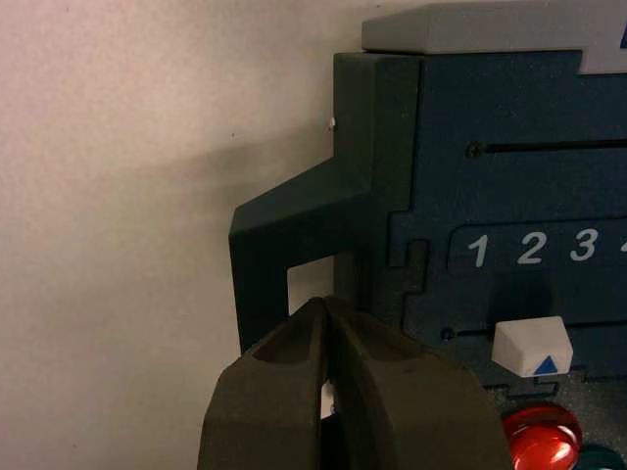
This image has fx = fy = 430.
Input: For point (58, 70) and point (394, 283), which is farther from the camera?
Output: point (58, 70)
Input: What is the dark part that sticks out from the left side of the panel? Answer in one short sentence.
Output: It is a handle.
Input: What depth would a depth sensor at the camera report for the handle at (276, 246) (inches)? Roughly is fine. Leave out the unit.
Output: 4
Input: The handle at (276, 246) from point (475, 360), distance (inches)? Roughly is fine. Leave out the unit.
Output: 3
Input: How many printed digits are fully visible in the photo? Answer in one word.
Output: Three
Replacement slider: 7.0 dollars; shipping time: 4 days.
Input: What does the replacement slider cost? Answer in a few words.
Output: 7.0 dollars
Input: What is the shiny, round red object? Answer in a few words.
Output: A red push button
